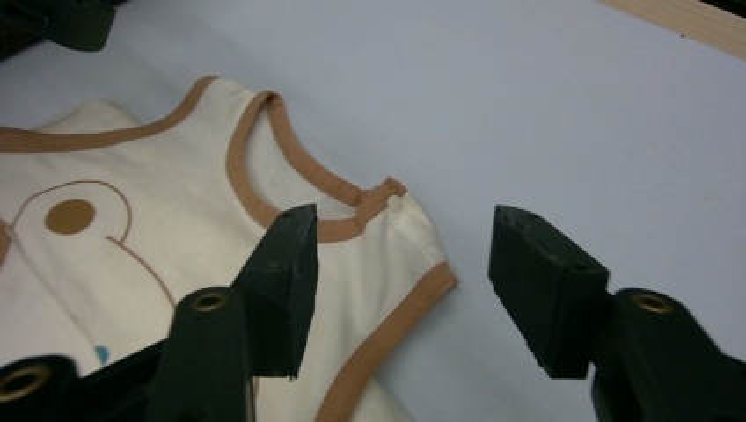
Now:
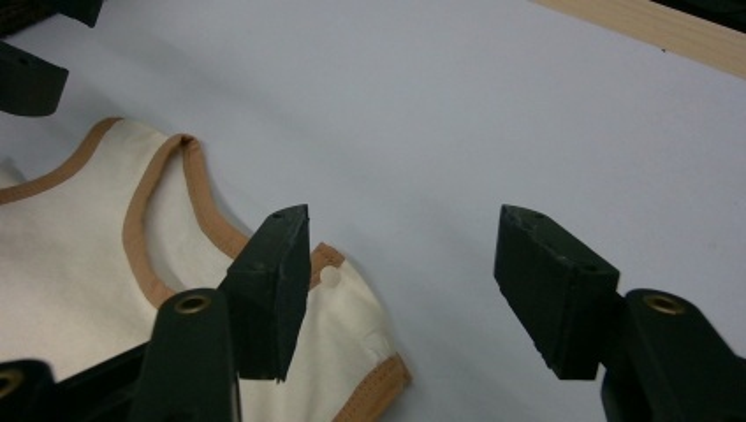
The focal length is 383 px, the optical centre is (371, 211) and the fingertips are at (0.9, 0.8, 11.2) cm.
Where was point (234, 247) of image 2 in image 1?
[318, 178]
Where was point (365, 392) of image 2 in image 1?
[425, 284]
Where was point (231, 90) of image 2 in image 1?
[305, 59]
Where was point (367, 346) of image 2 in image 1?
[426, 252]
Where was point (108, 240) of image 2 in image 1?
[215, 170]
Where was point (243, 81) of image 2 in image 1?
[315, 50]
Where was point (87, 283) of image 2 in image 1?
[203, 201]
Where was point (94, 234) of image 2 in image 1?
[204, 165]
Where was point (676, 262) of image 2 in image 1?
[676, 212]
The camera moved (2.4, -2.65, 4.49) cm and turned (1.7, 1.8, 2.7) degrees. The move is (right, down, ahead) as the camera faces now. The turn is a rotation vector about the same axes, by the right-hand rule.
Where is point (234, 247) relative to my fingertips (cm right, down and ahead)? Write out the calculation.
Same point in image 1: (318, 178)
Lens distortion: small
Corrected for the turn = (318, 178) rotated by (-1.7, -1.8, -2.7) degrees = (305, 192)
Shift in x = 305 - 234 = 71 px
Pixels from centre = 305 - 371 = -66 px
Depth = (focal length * move right - pixels from centre * move ahead) / shift = (383 * 2.4 - (-66) * 4.49) / 71 = (919.2 - (-296.34)) / 71 = 1215.54 / 71 = 17.1 cm
Right of the camera = (x - centre x) * depth / focal length = (234 - 371) * 17.1 / 383 = -6.1 cm
Down from the camera = (y - centre y) * depth / focal length = (247 - 211) * 17.1 / 383 = 1.6 cm
From the fingertips = (right, down, depth) - fingertips = (-6.1, 1.6, 17.1) - (0.9, 0.8, 11.2) = (-7.0, 0.8, 5.9) cm
Between the fingers? no
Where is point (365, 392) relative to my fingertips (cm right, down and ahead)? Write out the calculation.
Same point in image 1: (425, 284)
Lens distortion: small
Corrected for the turn = (425, 284) rotated by (-1.7, -1.8, -2.7) degrees = (417, 293)
Shift in y = 293 - 392 = -99 px
Pixels from centre = 293 - 211 = 82 px
Depth = (focal length * move down - pixels from centre * move ahead) / shift = (383 * (-2.65) - 82 * 4.49) / (-99) = (-1014.95 - 368.18) / (-99) = -1383.13 / (-99) = 14.0 cm
Right of the camera = (x - centre x) * depth / focal length = (365 - 371) * 14.0 / 383 = -0.2 cm
Down from the camera = (y - centre y) * depth / focal length = (392 - 211) * 14.0 / 383 = 6.6 cm
From the fingertips = (right, down, depth) - fingertips = (-0.2, 6.6, 14.0) - (0.9, 0.8, 11.2) = (-1.1, 5.8, 2.8) cm
Between the fingers? no
